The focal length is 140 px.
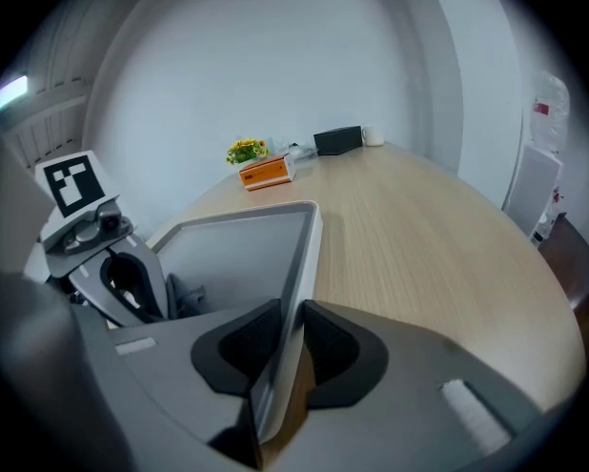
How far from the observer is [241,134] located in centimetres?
74.7

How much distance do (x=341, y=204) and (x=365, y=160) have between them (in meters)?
0.289

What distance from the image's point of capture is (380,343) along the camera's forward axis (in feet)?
0.161

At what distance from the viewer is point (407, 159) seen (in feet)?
1.104

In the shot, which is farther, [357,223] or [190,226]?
[190,226]

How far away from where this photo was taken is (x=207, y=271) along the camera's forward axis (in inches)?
6.65

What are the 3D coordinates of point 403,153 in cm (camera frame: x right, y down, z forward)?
(39.4, -29.7, 39.7)

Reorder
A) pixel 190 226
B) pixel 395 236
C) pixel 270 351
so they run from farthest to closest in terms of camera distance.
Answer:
pixel 190 226 > pixel 395 236 > pixel 270 351

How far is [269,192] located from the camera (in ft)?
1.261

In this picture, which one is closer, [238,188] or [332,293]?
[332,293]

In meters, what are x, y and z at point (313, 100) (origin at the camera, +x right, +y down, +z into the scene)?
(0.095, -0.695, 0.567)

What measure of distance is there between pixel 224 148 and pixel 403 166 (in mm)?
1000

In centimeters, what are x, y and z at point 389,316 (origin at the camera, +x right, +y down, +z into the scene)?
(7.6, 6.5, 9.5)

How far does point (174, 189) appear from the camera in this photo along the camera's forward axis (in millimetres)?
1082

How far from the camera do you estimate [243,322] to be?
69 millimetres

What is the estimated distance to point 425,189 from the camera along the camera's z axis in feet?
0.675

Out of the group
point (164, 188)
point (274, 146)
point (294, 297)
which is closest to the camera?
point (294, 297)

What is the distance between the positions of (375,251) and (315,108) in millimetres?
814

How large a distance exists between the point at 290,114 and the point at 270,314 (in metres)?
0.895

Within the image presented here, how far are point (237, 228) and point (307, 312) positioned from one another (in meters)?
0.186

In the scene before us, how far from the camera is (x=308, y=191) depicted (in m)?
0.321

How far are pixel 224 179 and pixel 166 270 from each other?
2.654 ft

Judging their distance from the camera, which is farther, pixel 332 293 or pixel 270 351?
pixel 332 293
